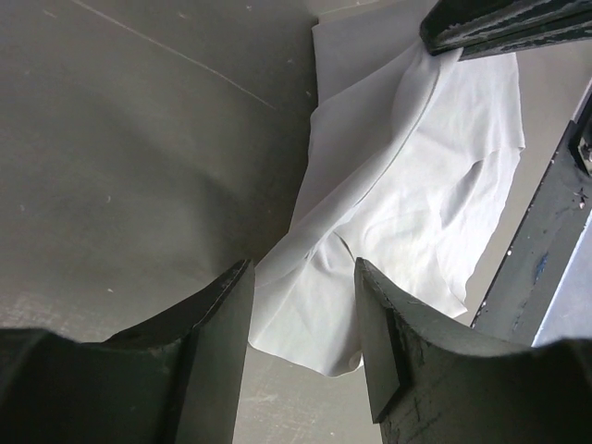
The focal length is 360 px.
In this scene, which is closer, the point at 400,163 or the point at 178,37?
the point at 178,37

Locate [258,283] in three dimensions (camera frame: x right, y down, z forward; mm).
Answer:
(-20, 29, 173)

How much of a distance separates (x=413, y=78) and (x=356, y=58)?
0.10 meters

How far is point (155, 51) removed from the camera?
5.72 inches

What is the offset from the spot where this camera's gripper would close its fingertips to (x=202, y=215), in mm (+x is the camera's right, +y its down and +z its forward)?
(-47, -22, 19)

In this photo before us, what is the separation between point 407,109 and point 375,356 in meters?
0.08

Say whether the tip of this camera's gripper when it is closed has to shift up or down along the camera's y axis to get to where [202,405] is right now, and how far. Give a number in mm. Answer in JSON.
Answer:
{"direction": "down", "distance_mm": 21}

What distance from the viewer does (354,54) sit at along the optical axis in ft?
0.64

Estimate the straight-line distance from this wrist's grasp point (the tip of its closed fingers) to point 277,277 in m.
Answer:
0.02

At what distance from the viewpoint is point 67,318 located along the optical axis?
0.14 metres

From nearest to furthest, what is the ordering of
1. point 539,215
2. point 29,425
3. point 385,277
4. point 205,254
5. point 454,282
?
point 29,425 < point 385,277 < point 205,254 < point 454,282 < point 539,215

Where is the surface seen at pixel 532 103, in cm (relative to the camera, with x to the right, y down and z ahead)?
(20.0, -10.3, 30.9)

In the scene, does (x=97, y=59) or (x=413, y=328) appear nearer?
(x=413, y=328)

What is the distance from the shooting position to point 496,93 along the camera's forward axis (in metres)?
0.28

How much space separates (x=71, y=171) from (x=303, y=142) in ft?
0.35

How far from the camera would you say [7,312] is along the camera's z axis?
0.13 meters

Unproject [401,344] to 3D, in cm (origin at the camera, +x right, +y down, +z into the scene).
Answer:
(2.2, 2.6, 7.7)

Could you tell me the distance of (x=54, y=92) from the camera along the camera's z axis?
0.13 meters

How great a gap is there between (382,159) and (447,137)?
6.13 inches

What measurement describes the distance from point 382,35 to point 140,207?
16.0 centimetres

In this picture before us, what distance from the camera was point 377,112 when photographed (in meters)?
0.13

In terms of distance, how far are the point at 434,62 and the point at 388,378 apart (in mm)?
93

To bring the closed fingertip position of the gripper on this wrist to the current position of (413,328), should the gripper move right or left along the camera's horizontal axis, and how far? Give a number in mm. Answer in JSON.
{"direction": "right", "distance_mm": 23}

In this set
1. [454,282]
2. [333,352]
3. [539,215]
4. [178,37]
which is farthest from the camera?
[539,215]

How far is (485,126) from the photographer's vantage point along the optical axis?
27.6cm

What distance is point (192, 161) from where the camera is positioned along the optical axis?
0.530 feet

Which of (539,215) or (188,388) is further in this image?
(539,215)
